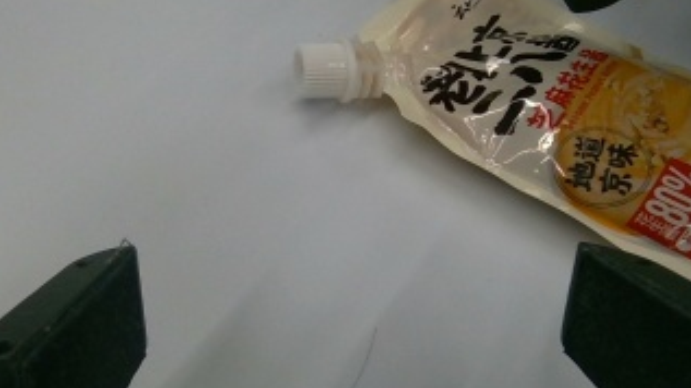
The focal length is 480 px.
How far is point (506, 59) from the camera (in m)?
0.154
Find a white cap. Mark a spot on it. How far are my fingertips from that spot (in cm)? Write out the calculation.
Where the fingertips would meet: at (343, 269), depth: about 11.4 cm
White cap: at (323, 59), depth: about 15.4 cm
Forward = object depth - fingertip depth = 15.4 - 11.4 = 4.0 cm
Right of the fingertips: about -0.3 cm
Down from the fingertips: about -6.5 cm
Total distance = sqrt(forward^2 + right^2 + down^2) = sqrt(4.0^2 + (-0.3)^2 + (-6.5)^2) = 7.6 cm
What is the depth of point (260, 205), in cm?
14.6
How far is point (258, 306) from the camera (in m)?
0.129
